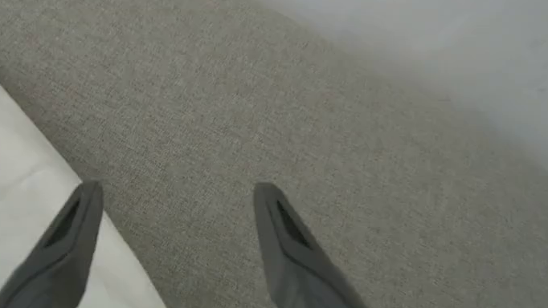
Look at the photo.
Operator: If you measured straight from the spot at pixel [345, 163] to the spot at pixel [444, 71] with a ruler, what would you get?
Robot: 21.1 centimeters
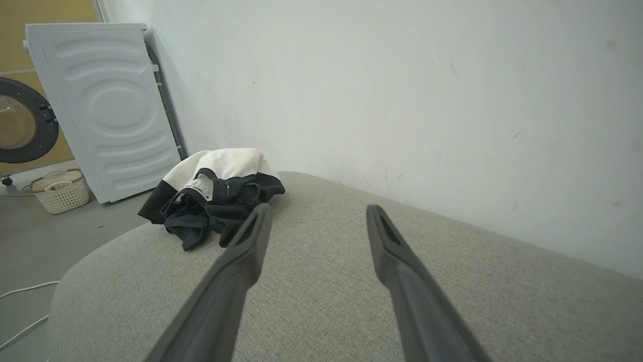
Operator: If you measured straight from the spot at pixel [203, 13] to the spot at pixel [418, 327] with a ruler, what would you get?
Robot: 116.0 centimeters
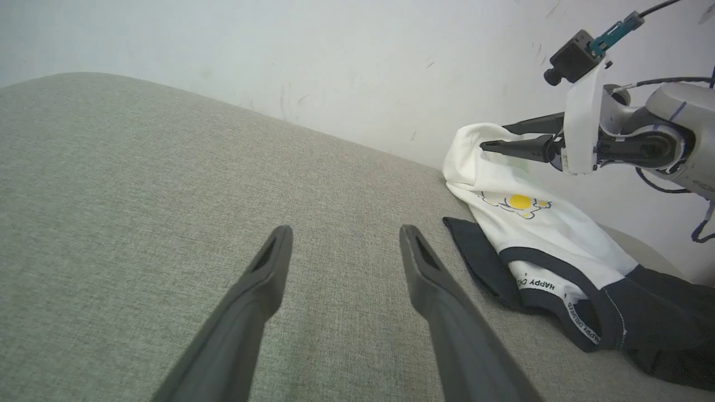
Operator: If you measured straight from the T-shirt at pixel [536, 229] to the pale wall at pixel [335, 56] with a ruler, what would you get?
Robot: 40.3 centimeters
